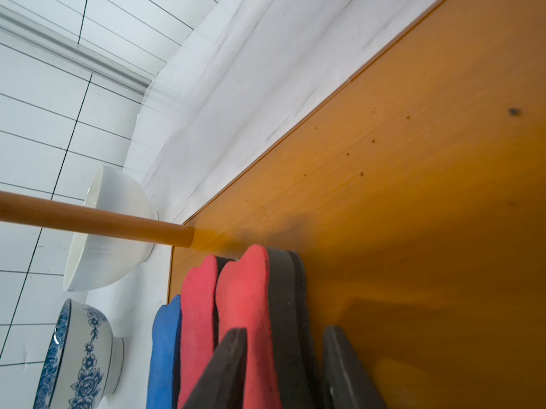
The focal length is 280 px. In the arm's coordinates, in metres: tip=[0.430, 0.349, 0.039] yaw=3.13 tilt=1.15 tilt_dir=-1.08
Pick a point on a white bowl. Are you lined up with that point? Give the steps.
White bowl: at (103, 258)
Where the gripper would land if lowered vertically: (286, 343)
Error right in the image ≈ -0.225 m
Error up in the image ≈ 0.059 m
Image right, in the arm's axes = (cos(yaw), sin(yaw)) = (cos(3.13), sin(3.13)) = (-1.000, 0.012)
Image up, in the arm's axes = (-sin(yaw), cos(yaw)) = (-0.012, -1.000)
Move = error right × image right + error up × image up = -0.225 × (-1.000, 0.012) + 0.059 × (-0.012, -1.000) = (0.224, -0.062) m
Goal = tip + move = (0.430, 0.349) + (0.224, -0.062) = (0.654, 0.287) m
Distance to move = √(0.224² + (-0.062)²) = 0.232 m
Lined up (within 0.02 m)? 0.232 ≥ 0.02, so no
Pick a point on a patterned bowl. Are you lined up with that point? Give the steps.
Patterned bowl: at (80, 373)
Where the gripper would land if lowered vertically: (286, 343)
Error right in the image ≈ -0.253 m
Error up in the image ≈ -0.028 m
Image right, in the arm's axes = (cos(yaw), sin(yaw)) = (cos(3.13), sin(3.13)) = (-1.000, 0.012)
Image up, in the arm's axes = (-sin(yaw), cos(yaw)) = (-0.012, -1.000)
Move = error right × image right + error up × image up = -0.253 × (-1.000, 0.012) + (-0.028) × (-0.012, -1.000) = (0.253, 0.025) m
Goal = tip + move = (0.430, 0.349) + (0.253, 0.025) = (0.683, 0.374) m
Distance to move = √(0.253² + 0.025²) = 0.254 m
Lined up (within 0.02 m)? 0.254 ≥ 0.02, so no
